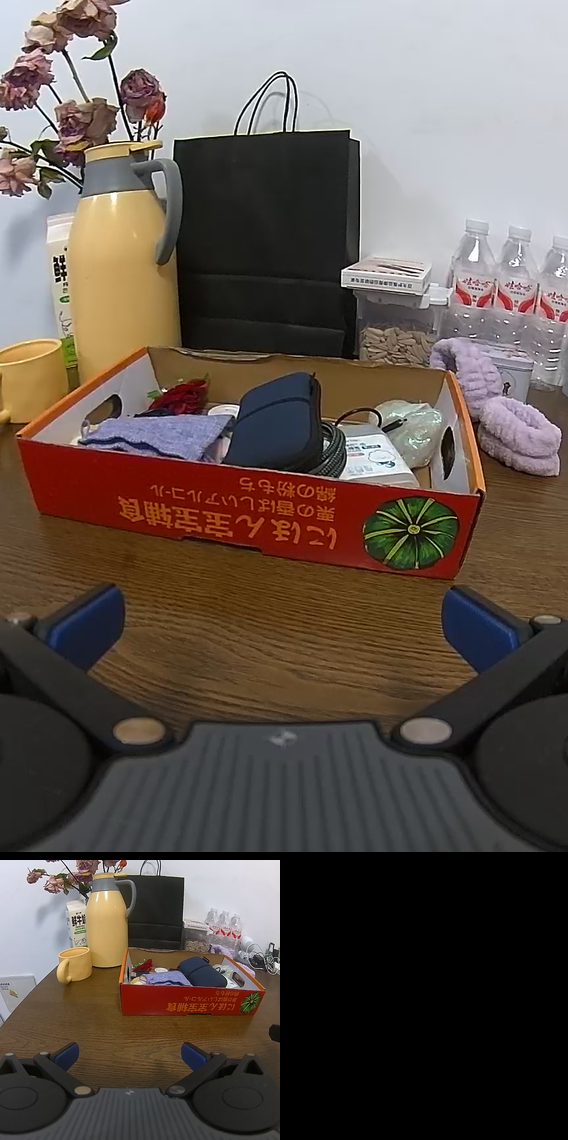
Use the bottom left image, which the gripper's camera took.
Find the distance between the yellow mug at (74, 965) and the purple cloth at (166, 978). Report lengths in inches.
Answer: 10.2 inches.
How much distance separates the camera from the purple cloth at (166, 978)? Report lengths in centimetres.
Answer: 29.9 centimetres.
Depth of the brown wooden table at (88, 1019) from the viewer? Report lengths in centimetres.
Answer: 30.8 centimetres.
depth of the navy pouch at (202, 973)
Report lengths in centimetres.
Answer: 33.6 centimetres.
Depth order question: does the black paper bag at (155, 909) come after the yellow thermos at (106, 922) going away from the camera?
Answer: Yep.
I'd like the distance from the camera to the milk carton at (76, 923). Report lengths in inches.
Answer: 20.3 inches.
